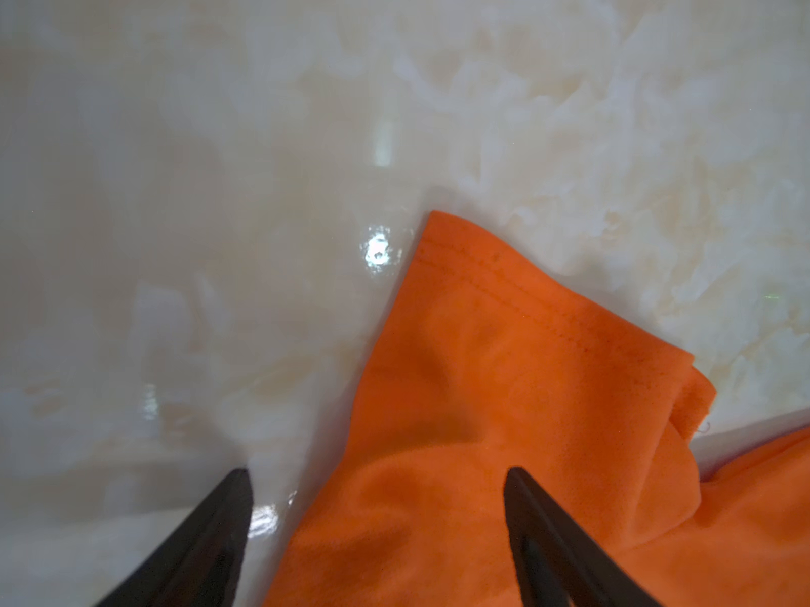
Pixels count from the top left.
**Question:** What lateral offset do the fingertips have to make up to be aligned with the orange cloth seen at (507, 376)?
**Answer:** Should be 42 mm right.

**Question:** How far does the TCP still need to travel forward to reach the level of the orange cloth seen at (507, 376)?
**Answer:** Approx. 28 mm.

